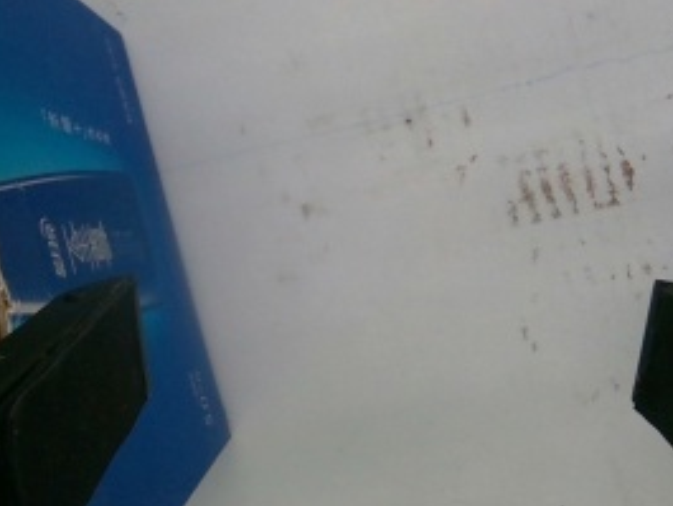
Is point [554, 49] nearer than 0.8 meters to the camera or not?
Yes
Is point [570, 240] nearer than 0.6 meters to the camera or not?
Yes
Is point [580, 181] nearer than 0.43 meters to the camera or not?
Yes
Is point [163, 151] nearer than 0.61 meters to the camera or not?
Yes
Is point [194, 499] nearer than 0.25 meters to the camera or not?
No
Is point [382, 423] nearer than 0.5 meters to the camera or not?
Yes
